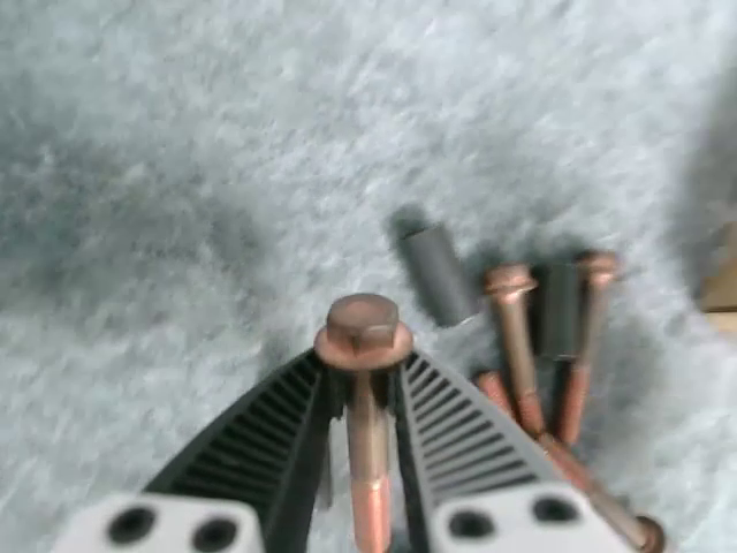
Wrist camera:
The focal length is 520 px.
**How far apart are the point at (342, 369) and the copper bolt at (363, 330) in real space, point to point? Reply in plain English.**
Around 0.4 inches, point to point.

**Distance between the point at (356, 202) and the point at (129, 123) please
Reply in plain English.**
I'd say 2.9 inches.

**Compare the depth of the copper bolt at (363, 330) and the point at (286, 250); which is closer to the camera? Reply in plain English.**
That would be the copper bolt at (363, 330).

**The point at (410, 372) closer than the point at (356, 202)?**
yes

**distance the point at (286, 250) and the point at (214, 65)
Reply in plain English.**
Straight line: 2.5 inches.

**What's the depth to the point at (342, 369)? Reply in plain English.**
It's about 4.4 inches away.

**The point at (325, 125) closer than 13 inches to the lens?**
yes

